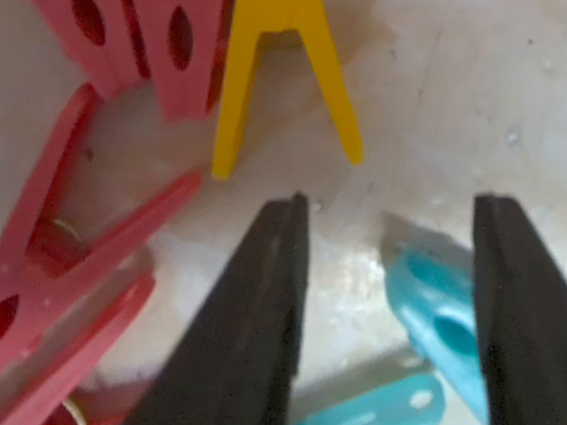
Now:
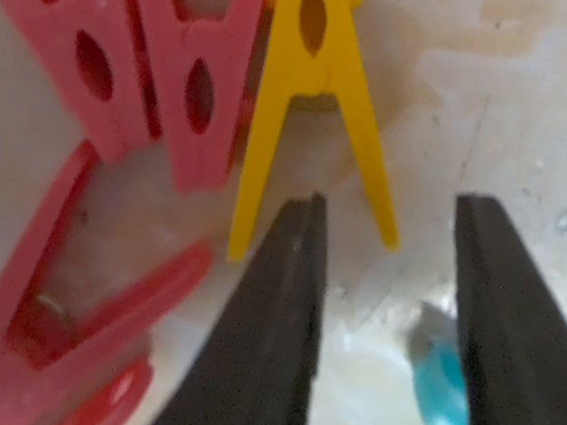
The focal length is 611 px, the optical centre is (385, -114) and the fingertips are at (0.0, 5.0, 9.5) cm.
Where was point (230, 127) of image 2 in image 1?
[208, 64]
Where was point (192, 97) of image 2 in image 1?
[174, 39]
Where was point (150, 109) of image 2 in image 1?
[139, 52]
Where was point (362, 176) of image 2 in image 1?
[328, 105]
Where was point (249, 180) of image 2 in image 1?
[227, 111]
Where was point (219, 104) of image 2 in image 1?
[198, 44]
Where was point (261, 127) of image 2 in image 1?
[235, 64]
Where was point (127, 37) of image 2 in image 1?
out of view
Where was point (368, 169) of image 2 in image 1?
[334, 98]
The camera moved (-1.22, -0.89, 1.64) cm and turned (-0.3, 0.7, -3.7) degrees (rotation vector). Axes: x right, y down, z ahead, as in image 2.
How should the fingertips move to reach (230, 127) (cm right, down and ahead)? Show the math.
Match in image 1: (208, 64)
Lens distortion: small
With the camera's turn undone = (208, 64) rotated by (0.3, -0.7, 3.7) degrees = (189, 49)
Disparity in y = 49 - 127 = -78 px
Pixels from centre = 49 - (-114) = 163 px
Depth = (focal length × move down - pixels from centre × move ahead) / disparity = (611 × (-0.89) - 163 × 1.64) / (-78) = (-543.79 - 267.32) / (-78) = -811.11 / (-78) = 10.4 cm
Right of the camera ≈ -2.7 cm
Down from the camera ≈ 3.9 cm
Offset = (right, down, depth) - fingertips = (-2.7, 3.9, 10.4) - (0.0, 5.0, 9.5) = (-2.7, -1.1, 0.9) cm
Would closing now pinch that exact spot? maybe
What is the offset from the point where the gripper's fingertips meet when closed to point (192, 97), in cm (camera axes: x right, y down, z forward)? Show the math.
Match in image 1: (174, 39)
Lens distortion: small
With the camera's turn undone = (174, 39) rotated by (0.3, -0.7, 3.7) degrees = (157, 22)
Disparity in y = 22 - 97 = -75 px
Pixels from centre = 22 - (-114) = 136 px
Depth = (focal length × move down - pixels from centre × move ahead) / disparity = (611 × (-0.89) - 136 × 1.64) / (-75) = (-543.79 - 223.04) / (-75) = -766.83 / (-75) = 10.2 cm
Right of the camera ≈ -3.2 cm
Down from the camera ≈ 3.3 cm
Offset = (right, down, depth) - fingertips = (-3.2, 3.3, 10.2) - (0.0, 5.0, 9.5) = (-3.2, -1.7, 0.7) cm
Would closing now pinch that exact spot? maybe
